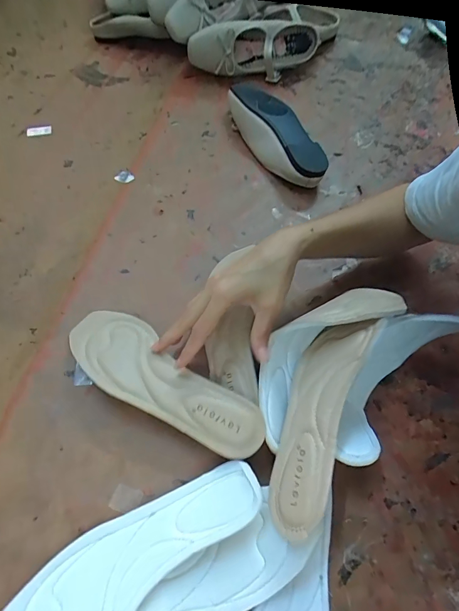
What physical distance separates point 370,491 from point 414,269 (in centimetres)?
29.5

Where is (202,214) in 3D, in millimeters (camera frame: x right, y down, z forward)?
(-40, -132, 531)

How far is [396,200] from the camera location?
1.356 ft

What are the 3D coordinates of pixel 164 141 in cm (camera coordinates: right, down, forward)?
(-10.8, -27.3, 60.9)

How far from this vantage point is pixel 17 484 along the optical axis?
342 millimetres

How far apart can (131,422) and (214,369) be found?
10.0 cm

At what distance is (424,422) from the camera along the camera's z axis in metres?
0.389

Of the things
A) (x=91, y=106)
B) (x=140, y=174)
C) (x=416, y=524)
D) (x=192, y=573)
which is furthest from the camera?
(x=91, y=106)

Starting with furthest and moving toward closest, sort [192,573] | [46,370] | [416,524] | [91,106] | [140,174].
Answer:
[91,106] → [140,174] → [46,370] → [416,524] → [192,573]

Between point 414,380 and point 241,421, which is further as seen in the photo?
point 414,380

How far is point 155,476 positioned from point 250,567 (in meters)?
0.114

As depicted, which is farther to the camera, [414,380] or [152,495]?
[414,380]

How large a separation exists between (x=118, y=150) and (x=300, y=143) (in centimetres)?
30.7

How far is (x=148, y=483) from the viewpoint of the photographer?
13.66 inches

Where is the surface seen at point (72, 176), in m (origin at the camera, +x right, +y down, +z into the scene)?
(-0.251, -0.207, 0.585)

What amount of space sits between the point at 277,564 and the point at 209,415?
5.23 inches

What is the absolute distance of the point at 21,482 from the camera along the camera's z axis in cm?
34.3

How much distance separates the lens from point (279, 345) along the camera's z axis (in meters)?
0.374

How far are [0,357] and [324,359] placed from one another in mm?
359

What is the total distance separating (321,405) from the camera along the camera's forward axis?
334 millimetres

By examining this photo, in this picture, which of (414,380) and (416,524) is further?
(414,380)

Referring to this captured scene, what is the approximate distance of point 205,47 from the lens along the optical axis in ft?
2.065

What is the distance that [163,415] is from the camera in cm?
34.9
